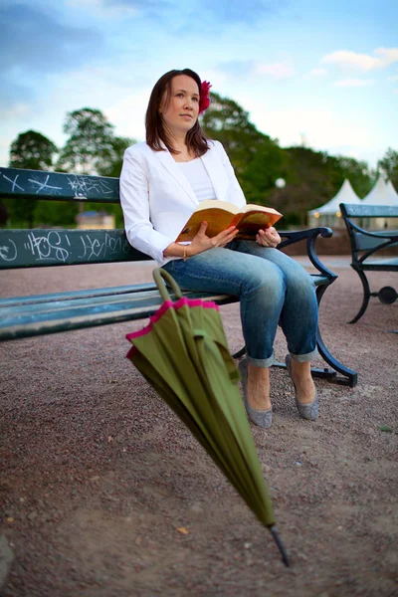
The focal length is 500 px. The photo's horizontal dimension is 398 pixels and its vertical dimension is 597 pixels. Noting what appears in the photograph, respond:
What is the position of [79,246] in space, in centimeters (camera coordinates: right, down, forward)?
(-68, -30, 282)

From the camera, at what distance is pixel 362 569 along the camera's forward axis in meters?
1.55

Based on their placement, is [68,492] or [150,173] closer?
[68,492]

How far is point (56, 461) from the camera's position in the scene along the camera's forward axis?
231 centimetres

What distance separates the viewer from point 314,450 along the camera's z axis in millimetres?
2381

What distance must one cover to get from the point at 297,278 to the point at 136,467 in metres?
1.23

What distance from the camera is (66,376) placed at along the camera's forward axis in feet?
12.0

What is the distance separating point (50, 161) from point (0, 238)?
57.6 metres

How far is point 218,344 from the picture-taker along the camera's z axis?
177 centimetres

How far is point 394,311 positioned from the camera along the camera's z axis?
5.98 meters

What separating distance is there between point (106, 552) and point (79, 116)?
5529 cm

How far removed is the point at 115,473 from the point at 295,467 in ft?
2.61

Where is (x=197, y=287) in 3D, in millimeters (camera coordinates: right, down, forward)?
(-8, -62, 2672)

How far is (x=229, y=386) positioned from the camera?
67.3 inches

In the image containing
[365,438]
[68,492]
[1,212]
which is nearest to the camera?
[68,492]

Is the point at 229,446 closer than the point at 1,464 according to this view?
Yes

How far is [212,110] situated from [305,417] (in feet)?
135

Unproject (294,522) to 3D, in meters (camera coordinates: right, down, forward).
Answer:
(0.34, 0.81, 1.80)

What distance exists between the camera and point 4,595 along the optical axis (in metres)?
1.46

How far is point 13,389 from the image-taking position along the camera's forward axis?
133 inches

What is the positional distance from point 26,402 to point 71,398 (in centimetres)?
27

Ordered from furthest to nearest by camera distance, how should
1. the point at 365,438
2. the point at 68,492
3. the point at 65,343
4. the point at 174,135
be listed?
the point at 65,343 > the point at 174,135 > the point at 365,438 > the point at 68,492

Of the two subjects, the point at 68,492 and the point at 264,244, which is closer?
the point at 68,492
